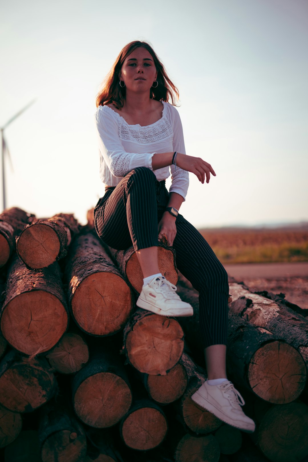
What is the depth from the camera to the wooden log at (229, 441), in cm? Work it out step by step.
Opposite edges: (226, 424), (226, 454)
True size across the line of sight ≈ 22.6 cm
Size in pixels = 454 − 424 = 30 px
Focal length ≈ 340 px
Distance from the camera = focal length × true size / size in pixels = 340 × 22.6 / 30 = 256.1 cm
